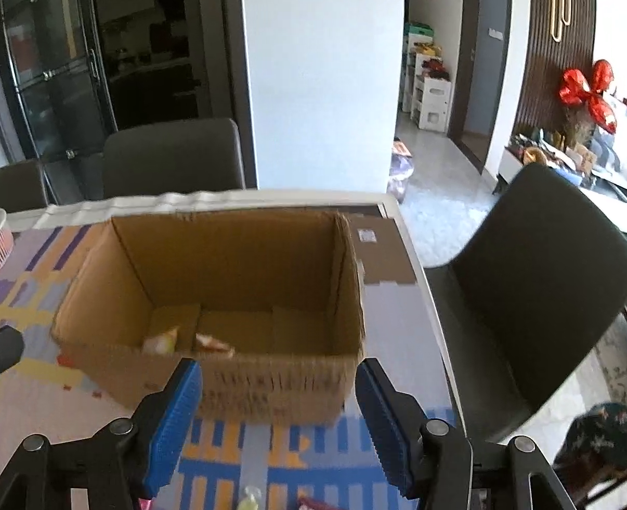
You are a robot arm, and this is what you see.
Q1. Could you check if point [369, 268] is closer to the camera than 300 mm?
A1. no

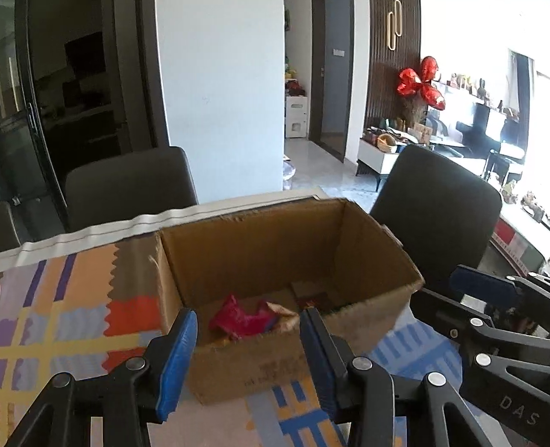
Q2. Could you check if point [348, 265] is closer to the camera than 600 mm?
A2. yes

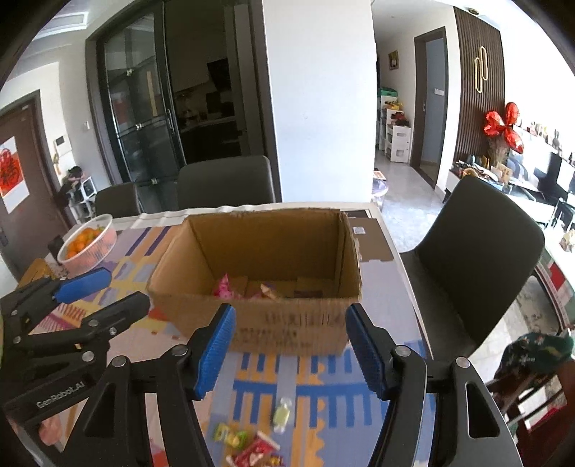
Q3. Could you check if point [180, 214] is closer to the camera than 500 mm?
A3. no

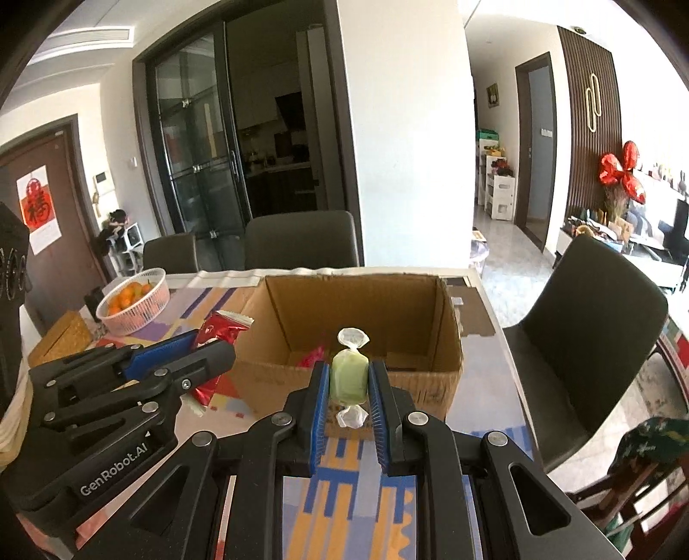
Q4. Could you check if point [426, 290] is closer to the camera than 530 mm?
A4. yes

